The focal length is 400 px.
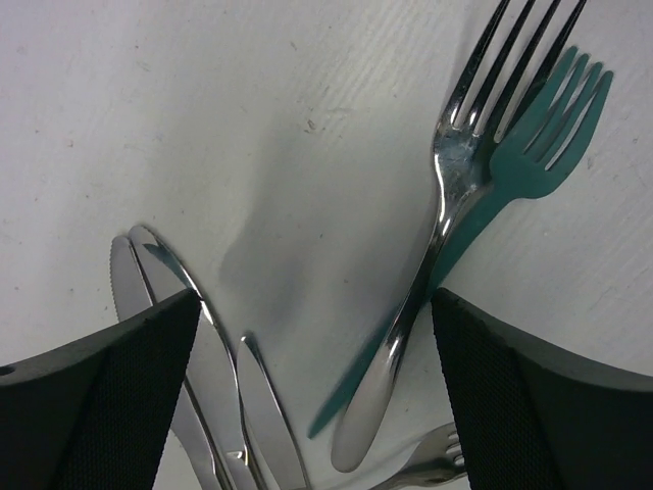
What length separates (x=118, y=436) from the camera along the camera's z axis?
92 millimetres

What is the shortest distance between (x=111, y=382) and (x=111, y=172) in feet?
0.328

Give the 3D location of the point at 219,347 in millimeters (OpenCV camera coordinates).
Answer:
(-49, 43, 172)

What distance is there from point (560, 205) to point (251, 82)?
0.386 ft

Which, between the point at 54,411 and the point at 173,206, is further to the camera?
the point at 173,206

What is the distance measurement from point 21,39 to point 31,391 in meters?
0.148

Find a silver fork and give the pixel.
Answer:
(446, 230)

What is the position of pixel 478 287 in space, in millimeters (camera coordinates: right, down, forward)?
(55, 15, 150)

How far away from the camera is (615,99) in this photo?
12.7cm

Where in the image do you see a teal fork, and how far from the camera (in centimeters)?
(536,153), 13.3 centimeters

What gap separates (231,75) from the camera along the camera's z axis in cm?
14.2

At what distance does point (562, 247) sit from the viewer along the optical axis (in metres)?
0.142

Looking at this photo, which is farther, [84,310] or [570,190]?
[84,310]

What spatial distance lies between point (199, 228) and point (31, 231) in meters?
0.079

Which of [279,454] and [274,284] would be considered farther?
[279,454]

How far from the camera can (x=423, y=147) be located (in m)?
0.139

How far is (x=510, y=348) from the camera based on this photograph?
0.293 feet

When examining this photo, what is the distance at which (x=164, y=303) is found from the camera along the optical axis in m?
0.129

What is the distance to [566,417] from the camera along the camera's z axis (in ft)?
0.226
